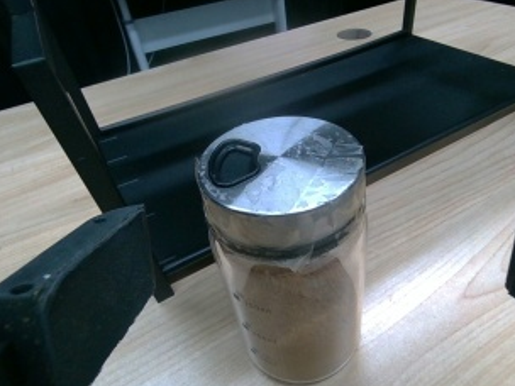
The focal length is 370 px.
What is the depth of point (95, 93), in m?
0.410
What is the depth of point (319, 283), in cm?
11.7
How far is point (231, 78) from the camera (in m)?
0.412
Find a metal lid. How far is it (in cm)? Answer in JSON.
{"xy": [280, 170], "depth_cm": 10.9}
